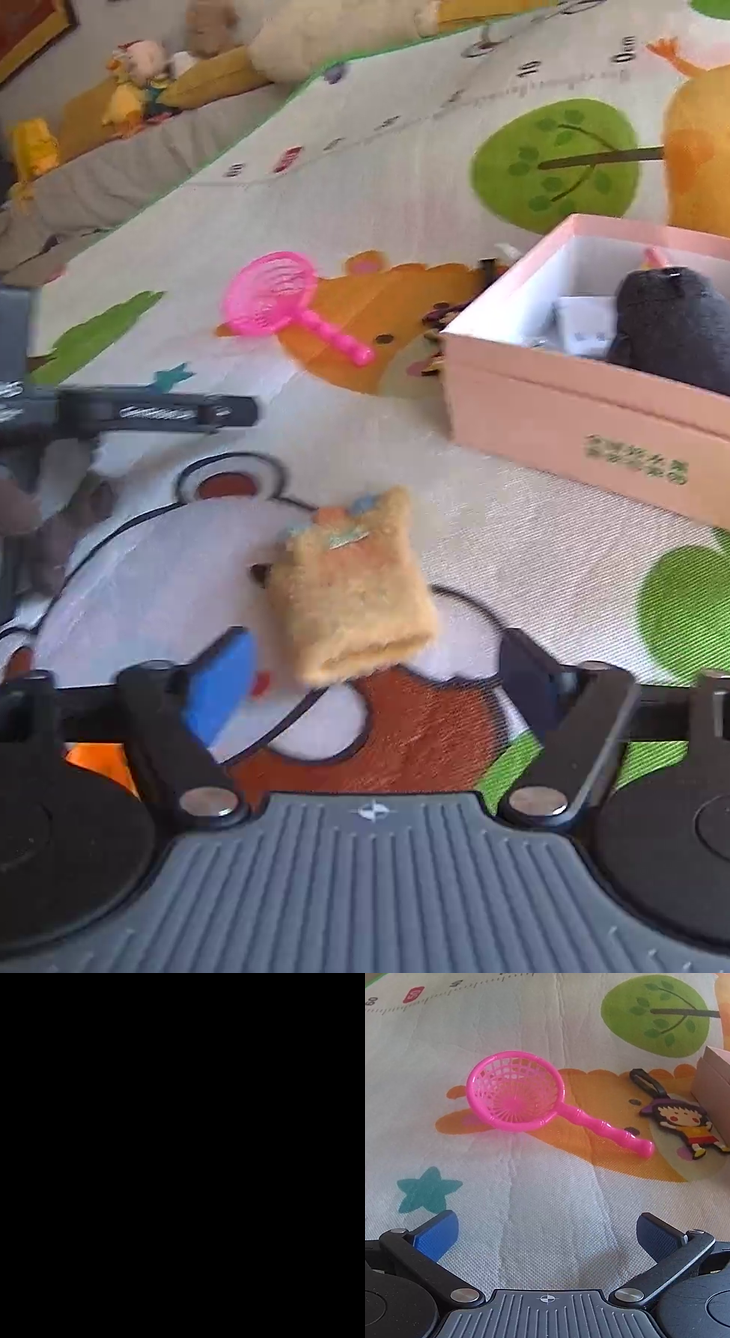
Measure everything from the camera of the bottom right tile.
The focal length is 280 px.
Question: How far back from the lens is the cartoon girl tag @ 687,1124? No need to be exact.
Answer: 25 cm

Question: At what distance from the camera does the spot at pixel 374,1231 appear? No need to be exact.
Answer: 14 cm

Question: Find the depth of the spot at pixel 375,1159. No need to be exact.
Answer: 19 cm

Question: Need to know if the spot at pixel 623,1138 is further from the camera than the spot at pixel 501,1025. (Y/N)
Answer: N

